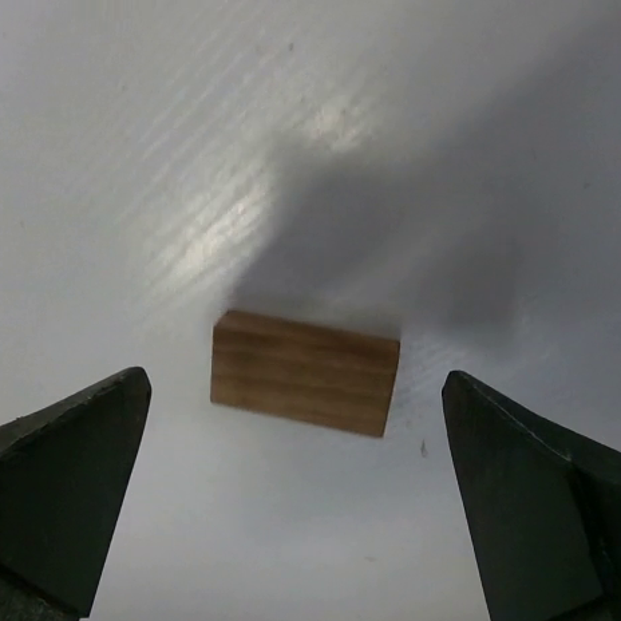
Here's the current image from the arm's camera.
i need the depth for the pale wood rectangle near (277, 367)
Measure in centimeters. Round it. 17 centimeters
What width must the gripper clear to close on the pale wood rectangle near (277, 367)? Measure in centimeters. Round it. 3 centimeters
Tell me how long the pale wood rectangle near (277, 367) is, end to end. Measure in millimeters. 61 millimeters
